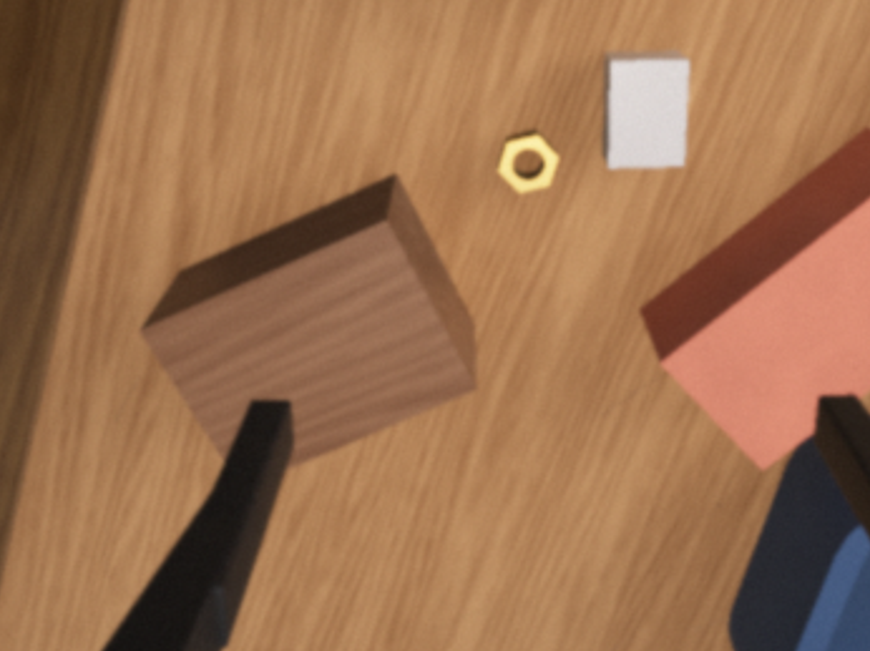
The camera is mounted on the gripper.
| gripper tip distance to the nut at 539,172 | 103 mm |
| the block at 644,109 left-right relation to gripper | Right |
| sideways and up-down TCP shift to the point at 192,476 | Left: 91 mm; down: 81 mm |
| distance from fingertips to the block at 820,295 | 105 mm |
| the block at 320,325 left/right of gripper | Left |
